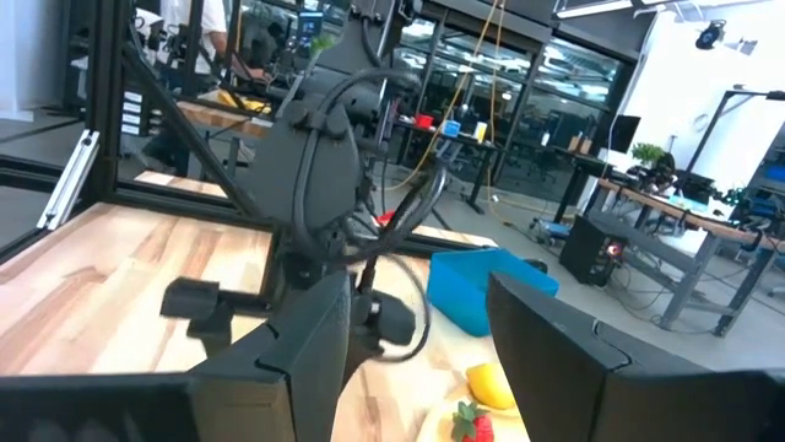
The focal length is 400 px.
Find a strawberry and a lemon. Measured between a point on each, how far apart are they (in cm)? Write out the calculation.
Strawberry: at (472, 424), depth ≈ 33.9 cm
Lemon: at (488, 386), depth ≈ 40.4 cm
Gap across the image ≈ 3.0 cm
Depth gap = 40.4 - 33.9 = 6.5 cm
Total distance = sqrt(gap across the image^2 + depth gap^2) = sqrt(3.0^2 + 6.5^2) = 7.2 cm
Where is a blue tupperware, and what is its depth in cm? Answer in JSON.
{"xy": [461, 281], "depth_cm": 53.2}
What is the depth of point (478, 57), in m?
4.430
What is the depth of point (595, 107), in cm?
488.4
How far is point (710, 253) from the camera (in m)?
2.781
